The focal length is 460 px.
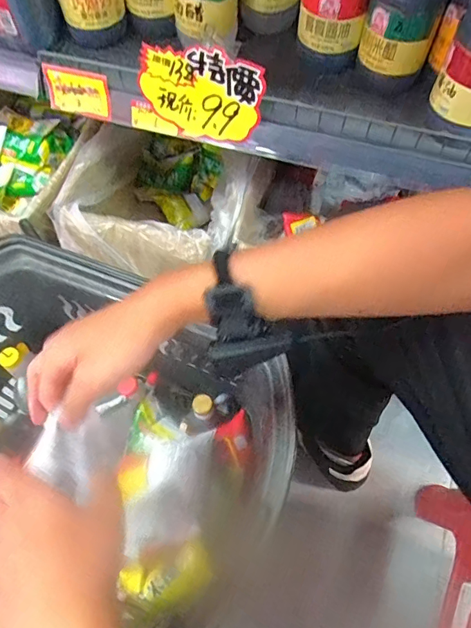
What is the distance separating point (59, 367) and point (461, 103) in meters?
0.499

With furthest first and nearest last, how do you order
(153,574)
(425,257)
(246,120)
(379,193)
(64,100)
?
(379,193), (64,100), (246,120), (153,574), (425,257)

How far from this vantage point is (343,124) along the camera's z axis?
54.9 centimetres

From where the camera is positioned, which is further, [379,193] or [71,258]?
[379,193]

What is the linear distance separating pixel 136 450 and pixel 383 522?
0.468 metres

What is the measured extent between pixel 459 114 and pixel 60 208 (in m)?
0.530

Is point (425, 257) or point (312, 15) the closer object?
point (425, 257)

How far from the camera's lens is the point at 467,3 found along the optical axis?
50.2 cm

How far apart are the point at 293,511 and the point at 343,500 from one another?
0.095m

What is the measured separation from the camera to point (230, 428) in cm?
66.1

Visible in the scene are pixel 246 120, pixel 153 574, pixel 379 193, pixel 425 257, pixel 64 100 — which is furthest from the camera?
pixel 379 193

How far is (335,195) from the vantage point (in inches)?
32.70

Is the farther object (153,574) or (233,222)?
(233,222)

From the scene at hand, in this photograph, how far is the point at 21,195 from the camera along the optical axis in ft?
2.458

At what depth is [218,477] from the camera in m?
0.608

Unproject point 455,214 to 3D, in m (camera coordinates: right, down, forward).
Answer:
(0.143, -0.064, 0.296)

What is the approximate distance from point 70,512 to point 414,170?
0.529 meters

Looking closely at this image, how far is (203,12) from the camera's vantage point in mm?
576

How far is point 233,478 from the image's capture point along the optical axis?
617mm

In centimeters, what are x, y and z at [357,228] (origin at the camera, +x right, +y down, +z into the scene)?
(8.4, -5.9, 31.5)

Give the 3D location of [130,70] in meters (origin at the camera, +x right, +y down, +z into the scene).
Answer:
(-0.132, -0.307, 0.576)

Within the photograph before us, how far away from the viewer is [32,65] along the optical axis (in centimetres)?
63.0

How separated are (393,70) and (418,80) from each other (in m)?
0.045
